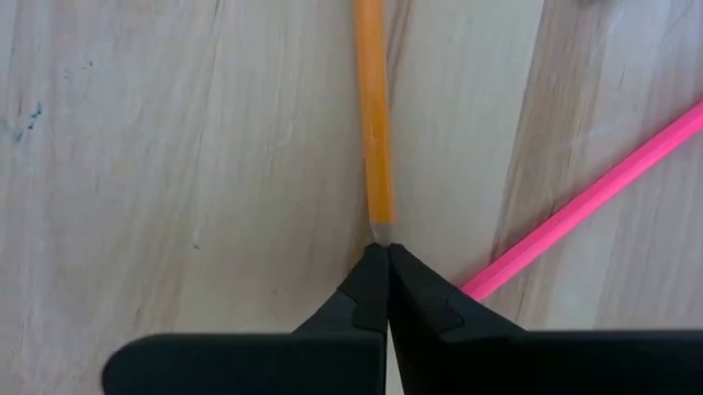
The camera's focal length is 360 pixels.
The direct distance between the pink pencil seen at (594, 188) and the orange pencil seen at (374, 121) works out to 69 millimetres.
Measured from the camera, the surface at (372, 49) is 86 millimetres away.
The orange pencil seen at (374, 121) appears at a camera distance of 89 millimetres.
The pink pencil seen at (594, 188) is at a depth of 103 millimetres.
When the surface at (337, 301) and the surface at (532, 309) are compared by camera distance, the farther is the surface at (532, 309).
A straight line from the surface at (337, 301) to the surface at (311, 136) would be 41 millimetres long.
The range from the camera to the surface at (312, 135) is 89 millimetres.
